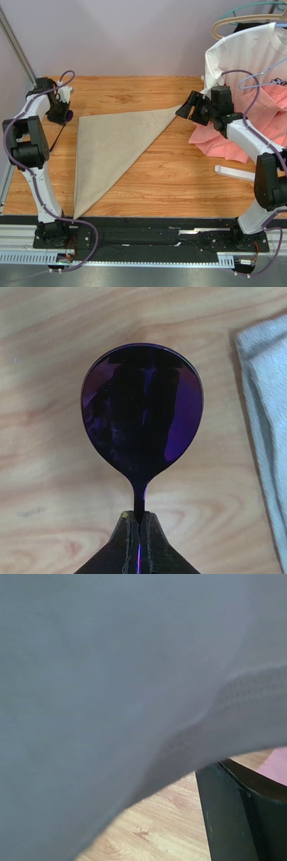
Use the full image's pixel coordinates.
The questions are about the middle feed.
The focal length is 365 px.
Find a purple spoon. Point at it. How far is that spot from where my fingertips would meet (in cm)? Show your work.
Where the fingertips would meet: at (140, 523), depth ≈ 14.9 cm
Purple spoon: at (142, 410), depth ≈ 11.8 cm
Ahead = object depth − fingertip depth = 11.8 − 14.9 = -3.1 cm
Right of the fingertips ≈ 0.1 cm
Down from the fingertips ≈ -4.0 cm
Straight-line distance = √(ahead² + right² + down²) = √((-3.1)² + 0.1² + (-4.0)²) = 5.1 cm
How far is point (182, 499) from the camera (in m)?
0.165
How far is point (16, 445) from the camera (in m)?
0.155
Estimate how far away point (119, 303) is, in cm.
13.0
